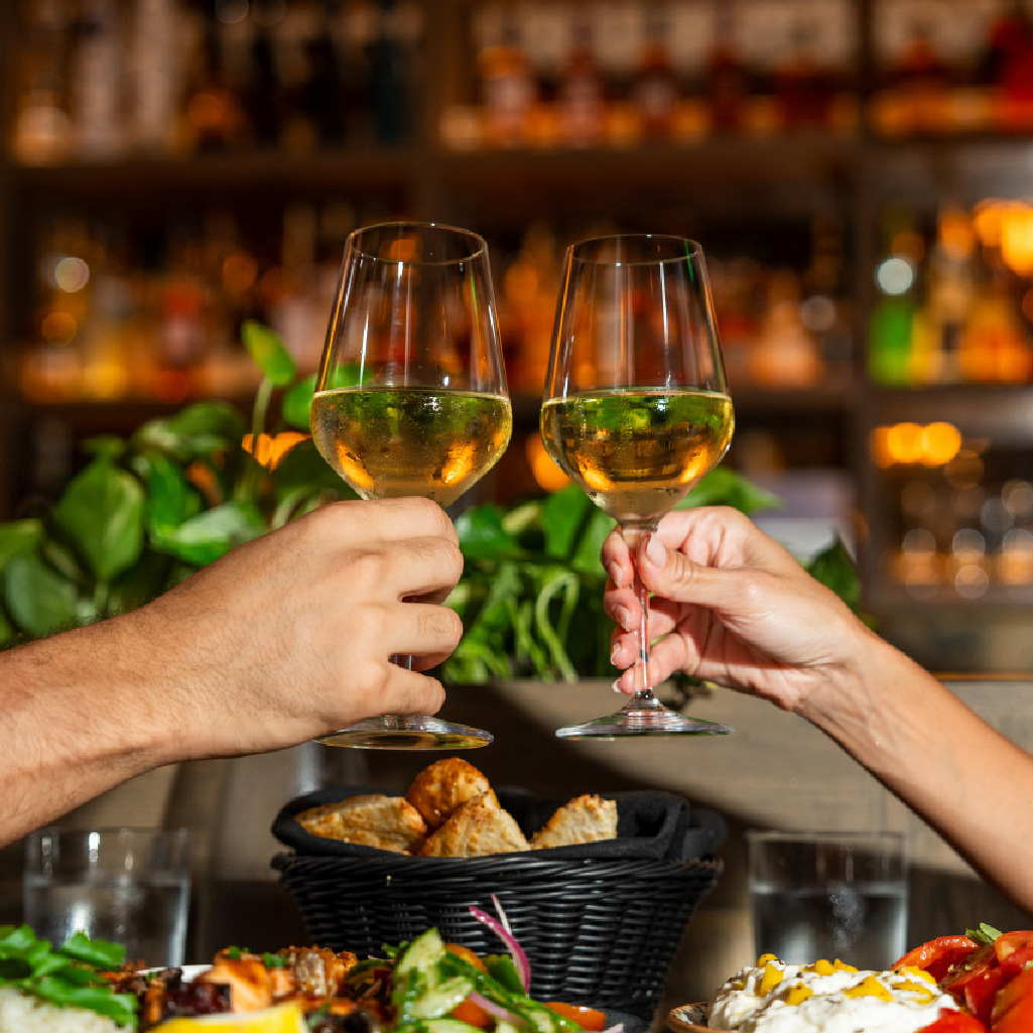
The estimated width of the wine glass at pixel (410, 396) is 0.085 m.
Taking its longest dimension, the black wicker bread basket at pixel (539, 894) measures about 0.181 m.
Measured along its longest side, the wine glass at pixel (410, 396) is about 0.229 m.
